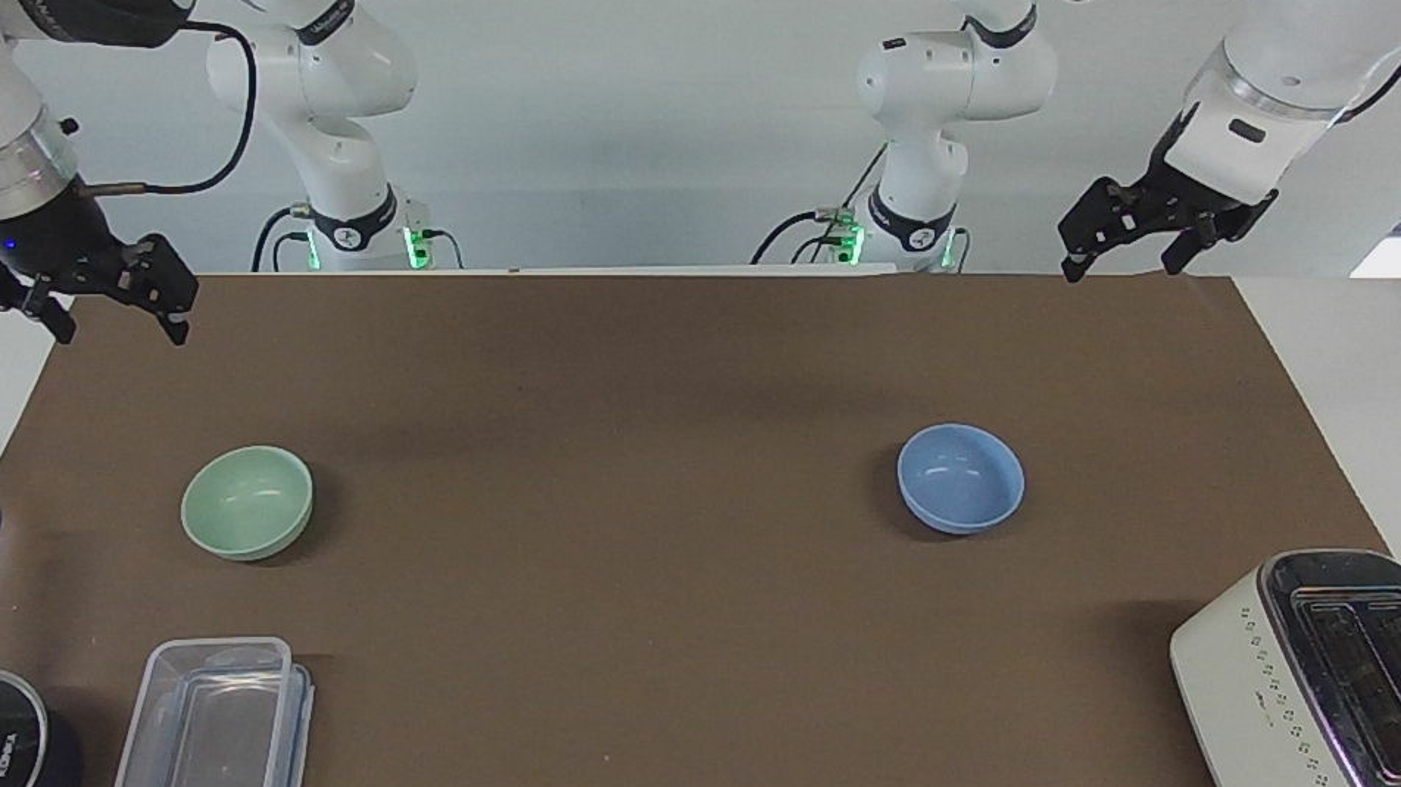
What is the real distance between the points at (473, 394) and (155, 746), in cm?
50.8
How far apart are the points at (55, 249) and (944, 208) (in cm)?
108.3
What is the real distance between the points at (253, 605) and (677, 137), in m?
1.27
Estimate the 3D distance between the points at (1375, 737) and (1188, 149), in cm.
50.1
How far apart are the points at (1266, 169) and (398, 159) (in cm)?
158.8
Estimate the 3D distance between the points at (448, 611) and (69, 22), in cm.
60.8
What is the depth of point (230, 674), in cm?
90.1
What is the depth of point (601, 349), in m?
1.17
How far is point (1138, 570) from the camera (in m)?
0.99
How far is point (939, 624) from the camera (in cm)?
95.6
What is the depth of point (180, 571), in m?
0.97
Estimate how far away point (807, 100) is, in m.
1.75
